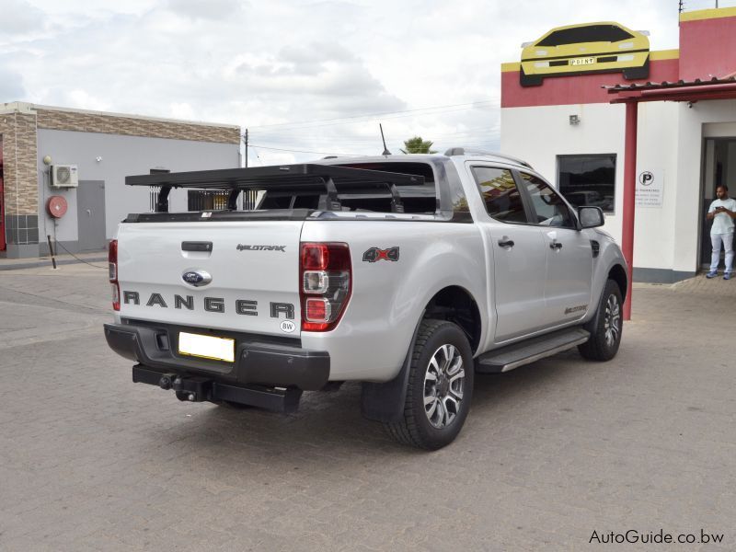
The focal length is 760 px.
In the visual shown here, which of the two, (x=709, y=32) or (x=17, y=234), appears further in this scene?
(x=17, y=234)

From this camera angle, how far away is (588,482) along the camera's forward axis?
13.8 feet

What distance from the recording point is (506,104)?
15.2m

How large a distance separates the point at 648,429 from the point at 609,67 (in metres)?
10.7

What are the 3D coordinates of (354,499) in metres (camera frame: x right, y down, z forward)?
(-0.07, 1.18, 4.02)

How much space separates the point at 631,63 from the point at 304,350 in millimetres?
12200

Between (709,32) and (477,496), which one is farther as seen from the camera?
(709,32)

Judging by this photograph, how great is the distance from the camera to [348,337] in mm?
4051

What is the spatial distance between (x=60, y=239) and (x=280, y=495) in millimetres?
21003

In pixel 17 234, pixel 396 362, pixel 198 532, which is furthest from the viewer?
pixel 17 234

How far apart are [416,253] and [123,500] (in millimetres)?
2111

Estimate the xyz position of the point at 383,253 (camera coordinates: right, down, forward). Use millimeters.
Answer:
(84, -125, 4215)

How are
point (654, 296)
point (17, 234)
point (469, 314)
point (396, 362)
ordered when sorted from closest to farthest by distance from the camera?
1. point (396, 362)
2. point (469, 314)
3. point (654, 296)
4. point (17, 234)

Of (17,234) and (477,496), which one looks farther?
(17,234)

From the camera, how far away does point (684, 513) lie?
3793 millimetres

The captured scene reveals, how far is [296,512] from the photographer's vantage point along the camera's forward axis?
3848 mm

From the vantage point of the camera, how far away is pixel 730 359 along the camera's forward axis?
7523 millimetres

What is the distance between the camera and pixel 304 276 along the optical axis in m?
3.94

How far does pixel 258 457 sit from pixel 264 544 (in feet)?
3.97

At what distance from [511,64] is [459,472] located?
12.2 m

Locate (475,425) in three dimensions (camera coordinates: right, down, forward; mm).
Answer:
(747, 1043, 5309)

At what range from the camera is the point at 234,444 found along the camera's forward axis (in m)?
4.93

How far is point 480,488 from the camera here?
4141 mm
